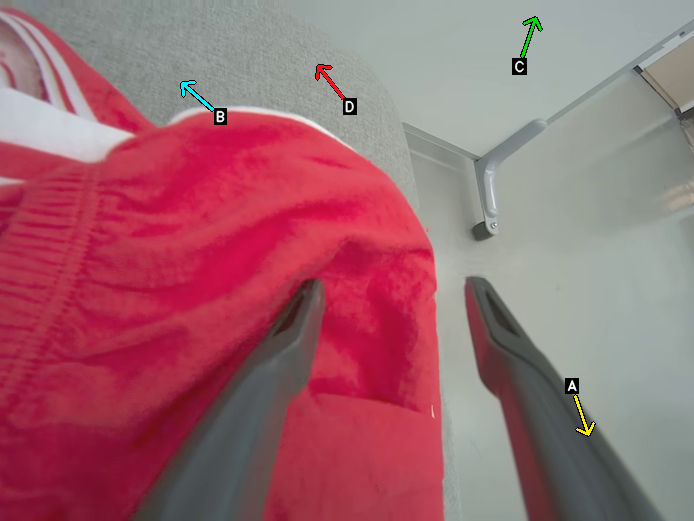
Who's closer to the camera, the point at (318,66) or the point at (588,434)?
point at (588,434)
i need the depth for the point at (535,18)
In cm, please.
45.5
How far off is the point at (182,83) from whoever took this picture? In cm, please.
20.1
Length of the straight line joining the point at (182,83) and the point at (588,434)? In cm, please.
23.3
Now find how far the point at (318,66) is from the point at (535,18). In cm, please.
37.0
